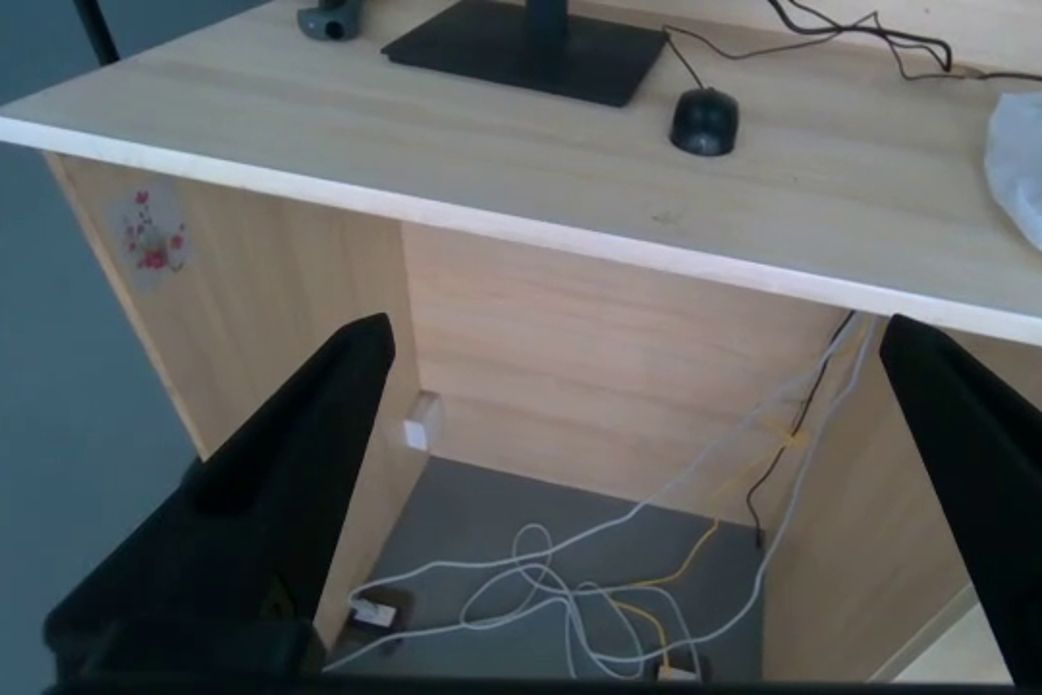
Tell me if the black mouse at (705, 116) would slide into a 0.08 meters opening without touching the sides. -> yes
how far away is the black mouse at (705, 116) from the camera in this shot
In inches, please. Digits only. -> 18.2
